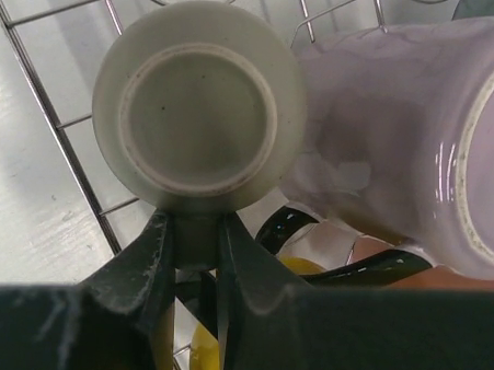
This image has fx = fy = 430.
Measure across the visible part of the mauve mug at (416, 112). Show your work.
Real size ≈ 7.6 cm
Edge pixels: (416, 25), (416, 253)
Apparent size = 253 − 25 = 228 px
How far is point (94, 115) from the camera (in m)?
0.11
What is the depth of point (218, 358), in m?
0.17
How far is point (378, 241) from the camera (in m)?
0.15
